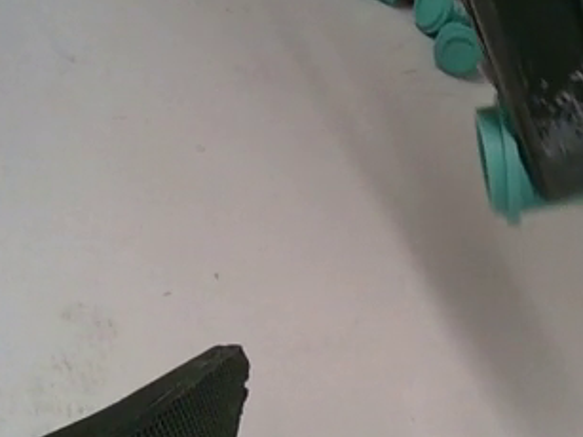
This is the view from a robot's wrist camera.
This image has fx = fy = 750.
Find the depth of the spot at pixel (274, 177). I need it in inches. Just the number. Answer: 15.6
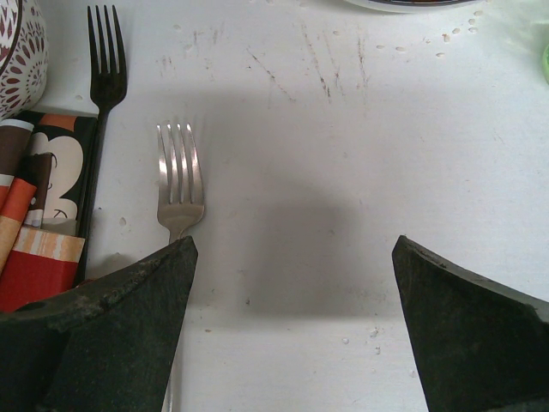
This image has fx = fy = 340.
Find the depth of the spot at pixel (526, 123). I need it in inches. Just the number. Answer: 7.4
